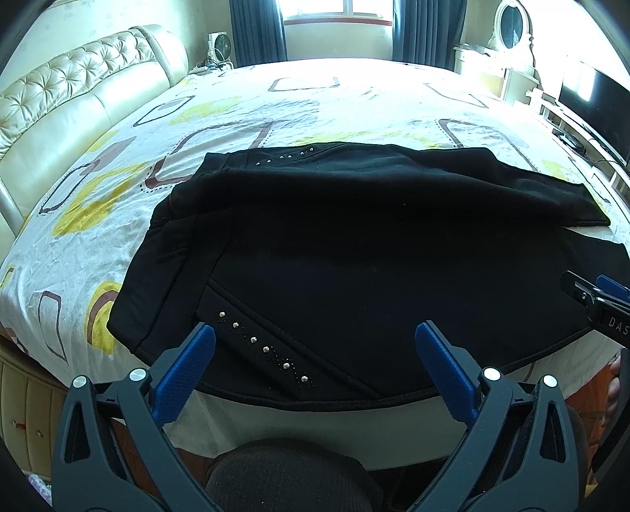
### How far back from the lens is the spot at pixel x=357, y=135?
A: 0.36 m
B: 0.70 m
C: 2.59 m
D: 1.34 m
A

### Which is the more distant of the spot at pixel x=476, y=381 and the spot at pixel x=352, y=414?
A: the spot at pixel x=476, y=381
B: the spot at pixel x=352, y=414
B

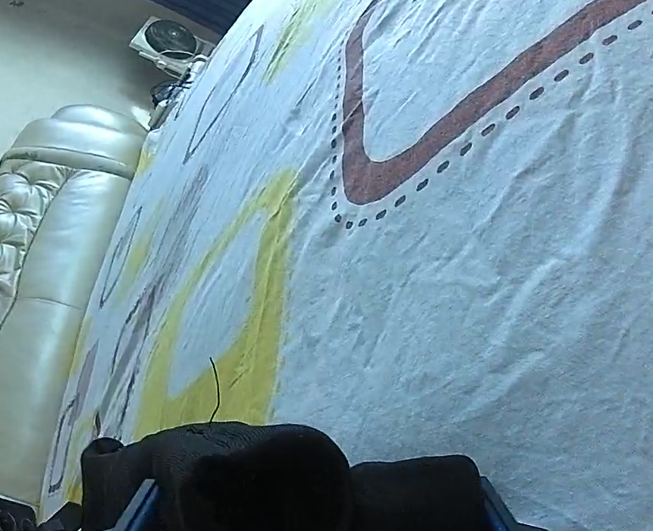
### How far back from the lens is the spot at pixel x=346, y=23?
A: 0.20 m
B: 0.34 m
B

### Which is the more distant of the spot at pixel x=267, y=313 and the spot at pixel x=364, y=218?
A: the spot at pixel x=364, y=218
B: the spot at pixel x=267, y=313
B

